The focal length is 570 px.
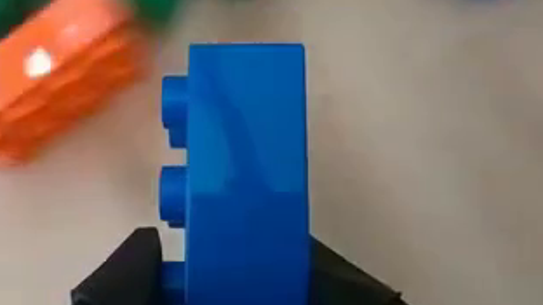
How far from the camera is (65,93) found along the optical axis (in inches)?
6.50

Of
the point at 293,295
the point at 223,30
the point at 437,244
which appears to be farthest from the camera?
the point at 223,30

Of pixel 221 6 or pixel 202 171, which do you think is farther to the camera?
pixel 221 6

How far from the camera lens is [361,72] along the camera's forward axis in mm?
188

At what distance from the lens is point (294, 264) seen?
8.8 centimetres

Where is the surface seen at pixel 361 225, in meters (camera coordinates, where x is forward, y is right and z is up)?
(0.175, 0.026, -0.022)

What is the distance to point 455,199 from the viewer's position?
0.579 ft

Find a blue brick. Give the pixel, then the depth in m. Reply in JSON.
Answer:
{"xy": [248, 244], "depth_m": 0.086}

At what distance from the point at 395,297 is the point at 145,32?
13.3 cm

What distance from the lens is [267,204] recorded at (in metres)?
0.088

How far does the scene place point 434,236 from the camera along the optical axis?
0.174m

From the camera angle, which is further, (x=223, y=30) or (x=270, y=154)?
(x=223, y=30)

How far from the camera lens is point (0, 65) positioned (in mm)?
159

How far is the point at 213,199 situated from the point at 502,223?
0.377 feet

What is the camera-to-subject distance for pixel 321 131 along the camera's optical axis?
18.3 cm

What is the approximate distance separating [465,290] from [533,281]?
0.059 ft

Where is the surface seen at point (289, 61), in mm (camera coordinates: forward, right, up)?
(93, 2, 15)

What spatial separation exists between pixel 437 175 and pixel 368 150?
0.069 ft
